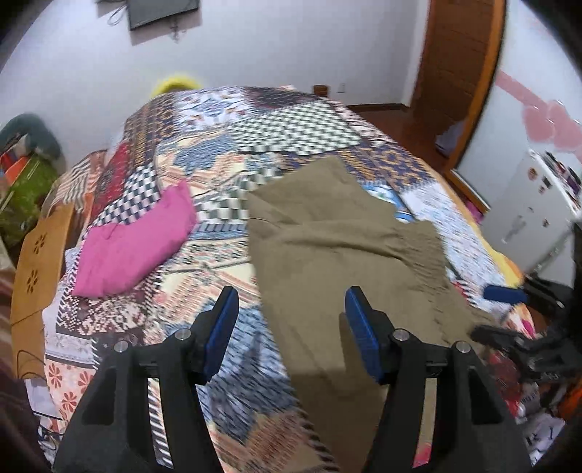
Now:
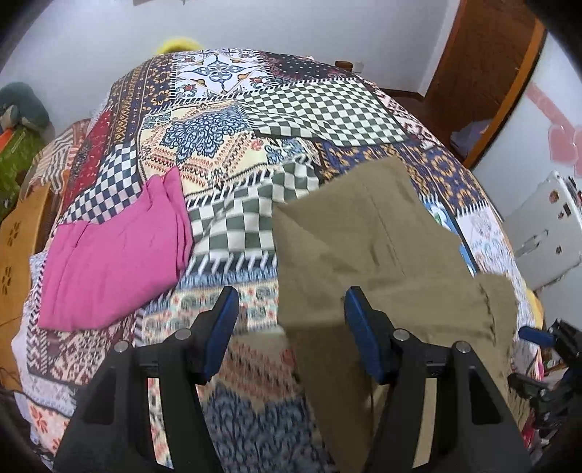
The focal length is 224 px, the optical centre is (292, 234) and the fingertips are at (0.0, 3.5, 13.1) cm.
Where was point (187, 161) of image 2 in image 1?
[192, 175]
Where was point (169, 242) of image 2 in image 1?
[183, 226]
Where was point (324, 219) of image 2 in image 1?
[277, 195]
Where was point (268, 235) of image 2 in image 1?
[245, 211]
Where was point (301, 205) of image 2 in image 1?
[263, 189]
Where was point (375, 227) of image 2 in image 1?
[315, 201]
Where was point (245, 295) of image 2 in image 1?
[229, 244]
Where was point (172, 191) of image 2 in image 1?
[184, 194]
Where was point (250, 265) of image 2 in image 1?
[232, 227]
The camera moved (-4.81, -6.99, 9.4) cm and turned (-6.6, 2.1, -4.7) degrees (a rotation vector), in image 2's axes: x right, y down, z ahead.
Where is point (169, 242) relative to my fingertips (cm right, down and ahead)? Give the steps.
In image 1: (183, 226)
Lens distortion: too large to triangulate
Depth by eye ≈ 17.4 cm
Right of the camera ≈ -10.6 cm
Down from the camera ≈ 0.7 cm
Offset = (right, down, depth) - fingertips = (-10.6, 0.7, 17.4) - (0.0, 3.5, 13.1) = (-10.6, -2.8, 4.3) cm
Would the fingertips close on that exact spot? no
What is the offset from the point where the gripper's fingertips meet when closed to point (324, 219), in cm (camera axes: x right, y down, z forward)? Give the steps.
In image 1: (277, 195)
Lens distortion: small
With the camera's turn undone = (277, 195) rotated by (6.6, -2.1, 4.7) degrees = (273, 166)
Parallax in y = 166 - 219 = -53 px
Pixels from centre = 166 - 234 = -68 px
Depth = (focal length × move down - pixels from centre × move ahead) / parallax = (224 × (-6.99) - (-68) × 9.4) / (-53) = (-1565.76 - (-639.2)) / (-53) = -926.56 / (-53) = 17.5 cm
Right of the camera = (x - centre x) × depth / focal length = (324 - 292) × 17.5 / 224 = 2.5 cm
Down from the camera = (y - centre y) × depth / focal length = (219 - 234) × 17.5 / 224 = -1.2 cm
Offset = (right, down, depth) - fingertips = (2.5, -1.2, 17.5) - (0.0, 3.5, 13.1) = (2.5, -4.7, 4.4) cm
Would the fingertips close on that exact spot? no
